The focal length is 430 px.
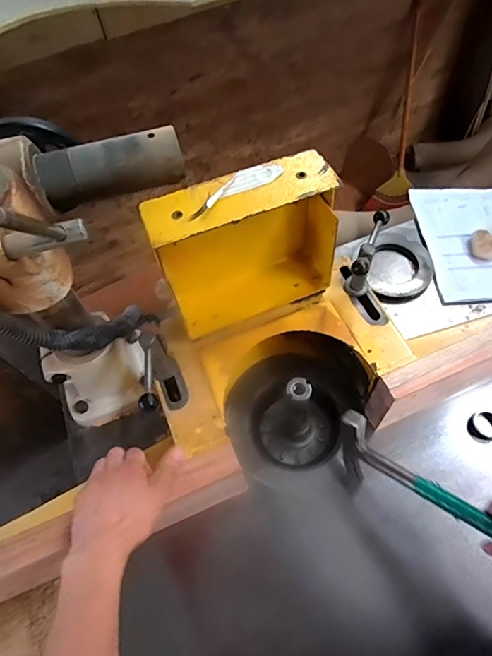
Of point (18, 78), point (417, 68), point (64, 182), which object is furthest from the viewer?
point (417, 68)

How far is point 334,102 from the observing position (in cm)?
186.6

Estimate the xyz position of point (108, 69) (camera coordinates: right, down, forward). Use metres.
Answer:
(-0.435, -0.820, 1.359)

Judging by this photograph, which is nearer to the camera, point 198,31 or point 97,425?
point 97,425

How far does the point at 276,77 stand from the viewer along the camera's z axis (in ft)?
5.285

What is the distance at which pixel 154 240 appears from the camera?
451 millimetres

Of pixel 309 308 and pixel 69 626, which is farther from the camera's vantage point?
pixel 309 308

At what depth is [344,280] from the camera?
2.158 feet

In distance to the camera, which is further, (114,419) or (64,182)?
(114,419)

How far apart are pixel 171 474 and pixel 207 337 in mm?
201

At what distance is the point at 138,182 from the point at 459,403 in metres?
0.588

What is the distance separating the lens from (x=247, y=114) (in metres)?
1.729

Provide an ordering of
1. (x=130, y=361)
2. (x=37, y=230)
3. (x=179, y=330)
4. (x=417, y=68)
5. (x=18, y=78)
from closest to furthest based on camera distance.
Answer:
(x=37, y=230)
(x=179, y=330)
(x=130, y=361)
(x=18, y=78)
(x=417, y=68)

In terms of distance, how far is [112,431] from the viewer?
72.3cm

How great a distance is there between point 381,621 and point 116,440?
1.498ft

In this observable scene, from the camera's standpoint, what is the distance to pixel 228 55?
57.72 inches

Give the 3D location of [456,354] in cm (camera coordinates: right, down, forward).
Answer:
(29.5, 3.6, 59.1)

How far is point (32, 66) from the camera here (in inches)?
48.84

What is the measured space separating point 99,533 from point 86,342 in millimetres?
242

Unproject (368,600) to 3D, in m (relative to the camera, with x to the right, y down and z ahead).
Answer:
(0.161, 0.356, 0.572)

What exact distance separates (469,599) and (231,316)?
0.494m

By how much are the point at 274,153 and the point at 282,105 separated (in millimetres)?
223

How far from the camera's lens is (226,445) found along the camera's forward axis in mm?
552
